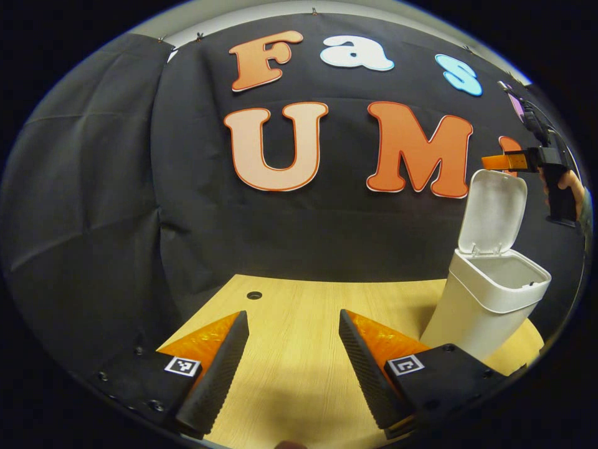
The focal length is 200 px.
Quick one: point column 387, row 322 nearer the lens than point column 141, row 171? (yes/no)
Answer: no
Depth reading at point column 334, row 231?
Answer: around 61.4 cm
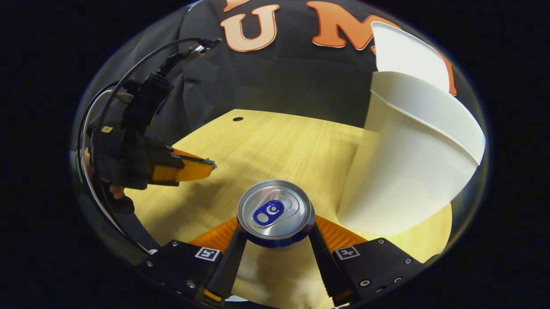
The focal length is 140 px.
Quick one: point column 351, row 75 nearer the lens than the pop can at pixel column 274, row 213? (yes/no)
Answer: no
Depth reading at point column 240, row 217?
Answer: around 10.5 cm
